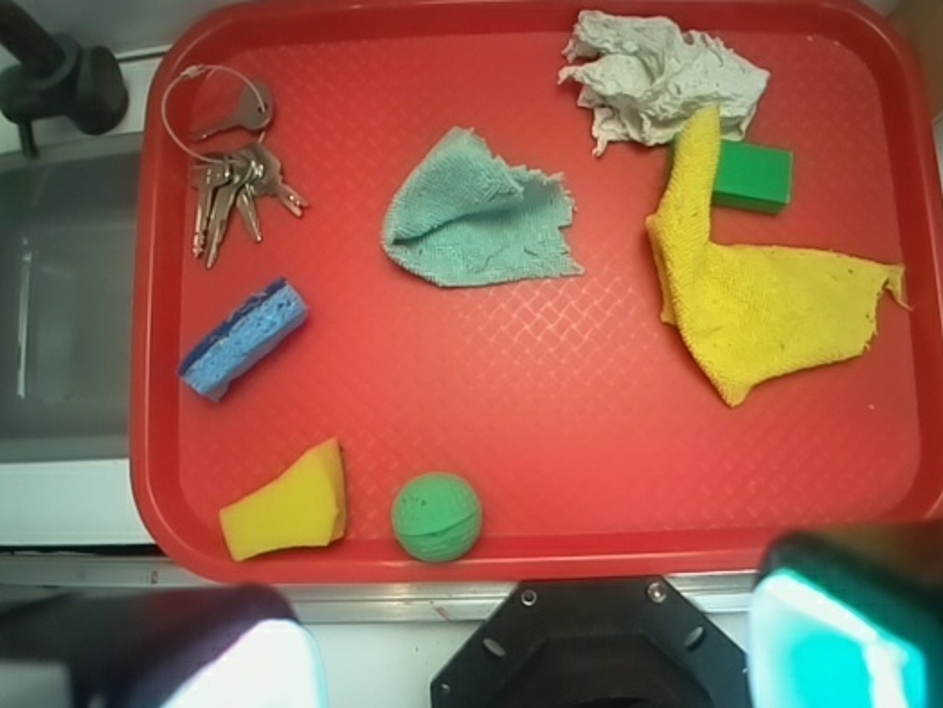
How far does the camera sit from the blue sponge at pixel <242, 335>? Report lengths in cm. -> 27.5
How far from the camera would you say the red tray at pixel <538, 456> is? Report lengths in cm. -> 29.0
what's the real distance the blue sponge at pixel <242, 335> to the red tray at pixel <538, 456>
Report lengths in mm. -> 152
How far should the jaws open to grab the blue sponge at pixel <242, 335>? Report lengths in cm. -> 2.4
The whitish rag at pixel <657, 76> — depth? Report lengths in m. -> 0.284
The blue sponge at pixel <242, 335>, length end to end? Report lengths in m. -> 0.068
